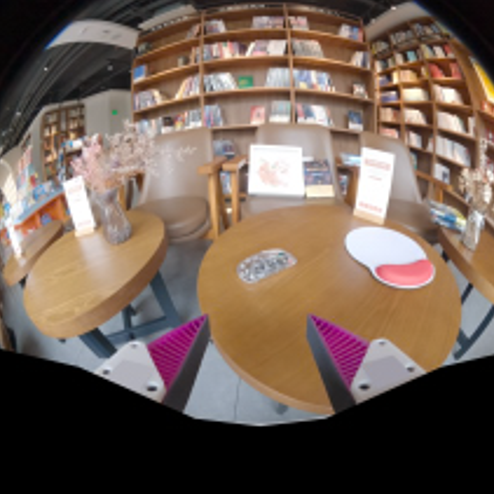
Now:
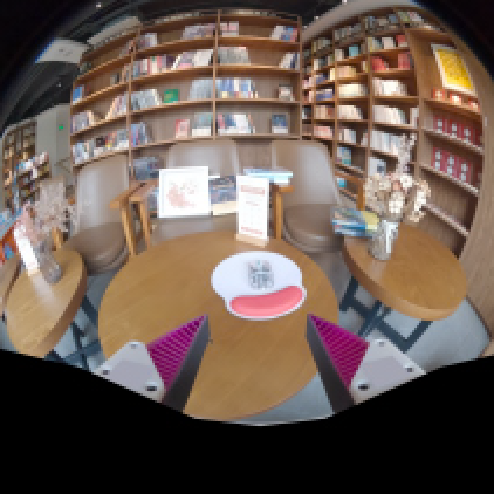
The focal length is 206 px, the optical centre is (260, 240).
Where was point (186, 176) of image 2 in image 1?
[278, 155]
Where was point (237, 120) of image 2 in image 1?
[316, 112]
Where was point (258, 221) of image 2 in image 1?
[379, 197]
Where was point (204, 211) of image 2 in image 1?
[298, 192]
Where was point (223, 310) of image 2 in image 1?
[370, 277]
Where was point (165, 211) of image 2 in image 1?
[255, 187]
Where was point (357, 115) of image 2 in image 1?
[422, 120]
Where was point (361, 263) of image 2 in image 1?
[459, 250]
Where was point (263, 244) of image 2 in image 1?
[381, 221]
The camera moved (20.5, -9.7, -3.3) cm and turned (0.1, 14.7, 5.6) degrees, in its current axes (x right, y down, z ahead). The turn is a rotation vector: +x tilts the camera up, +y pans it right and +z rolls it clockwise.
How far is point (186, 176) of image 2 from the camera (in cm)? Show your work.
In image 1: (278, 155)
Lens distortion: too large to triangulate
Estimated depth ≈ 107.4 cm
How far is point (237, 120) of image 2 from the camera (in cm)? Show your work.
In image 1: (316, 112)
Lens distortion: too large to triangulate
Estimated depth ≈ 176.3 cm
